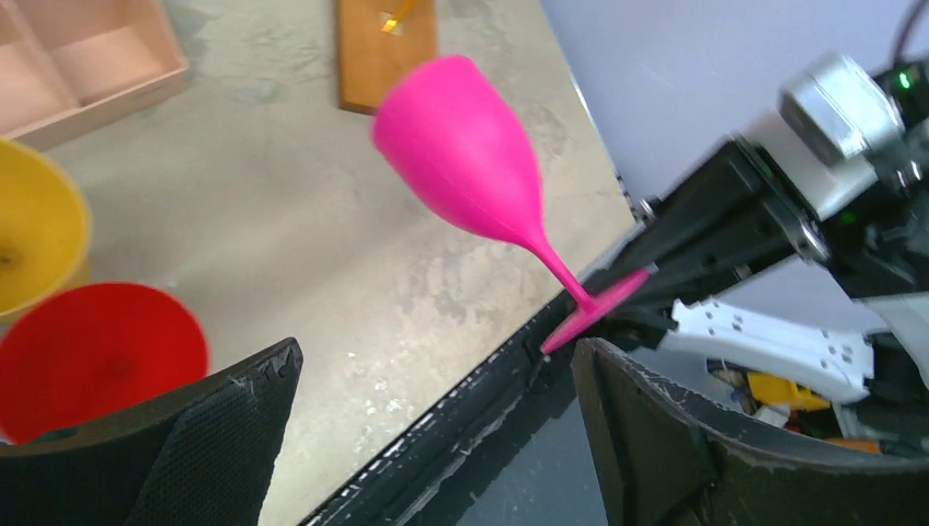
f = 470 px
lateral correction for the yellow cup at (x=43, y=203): Left.
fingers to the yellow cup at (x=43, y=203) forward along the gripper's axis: 11 cm.
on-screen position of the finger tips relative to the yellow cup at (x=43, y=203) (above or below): Below.
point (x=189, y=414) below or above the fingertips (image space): Below.
